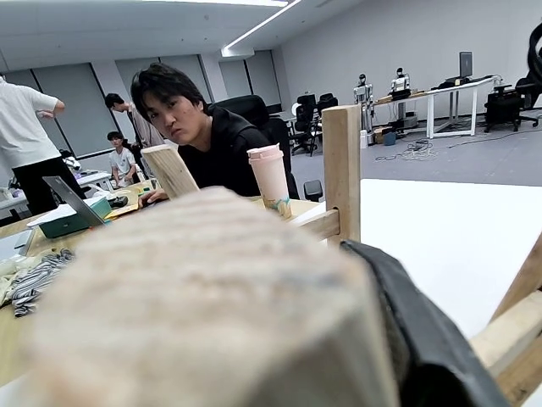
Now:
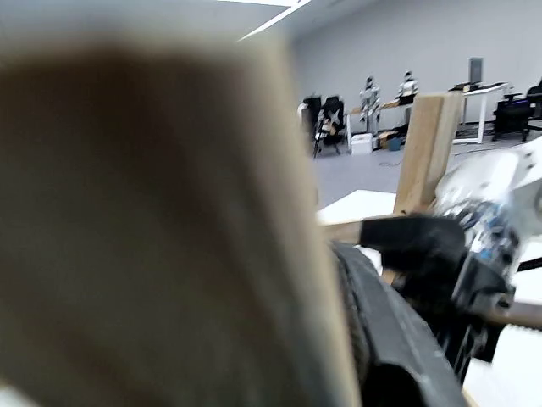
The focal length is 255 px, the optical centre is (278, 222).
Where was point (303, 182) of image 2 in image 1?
moved
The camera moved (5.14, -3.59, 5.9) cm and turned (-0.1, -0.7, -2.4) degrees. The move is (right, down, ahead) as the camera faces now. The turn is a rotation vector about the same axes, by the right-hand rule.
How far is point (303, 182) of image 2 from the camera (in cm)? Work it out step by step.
In image 1: it moved, so can't triangulate
Depth by eye ≈ 5.5 cm
